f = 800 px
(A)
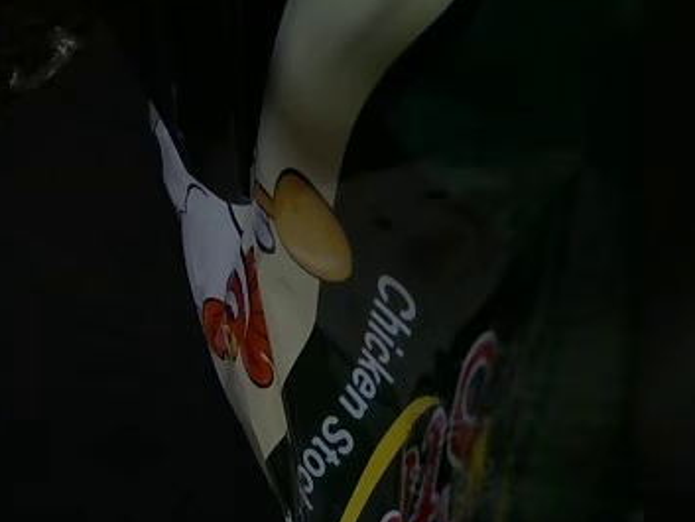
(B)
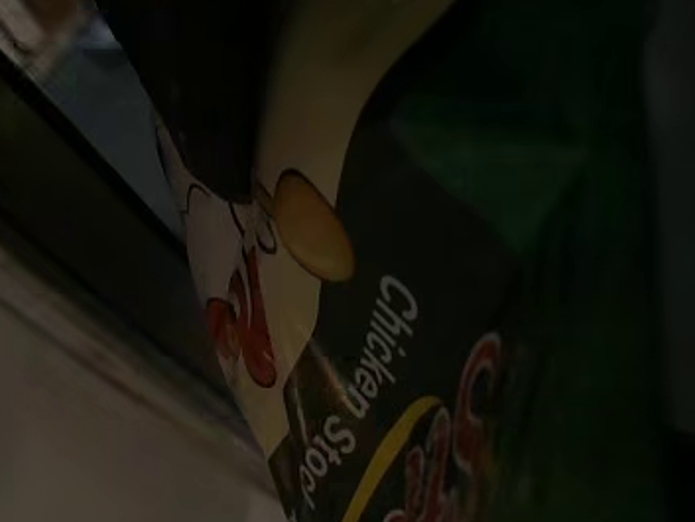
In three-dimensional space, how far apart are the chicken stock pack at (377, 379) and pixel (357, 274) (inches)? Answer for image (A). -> 0.4 in
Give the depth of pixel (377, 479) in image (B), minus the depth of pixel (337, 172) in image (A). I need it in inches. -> 0.9 in
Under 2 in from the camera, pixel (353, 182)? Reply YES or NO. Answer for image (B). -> NO
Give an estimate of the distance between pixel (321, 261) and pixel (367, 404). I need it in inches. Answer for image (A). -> 0.7 in
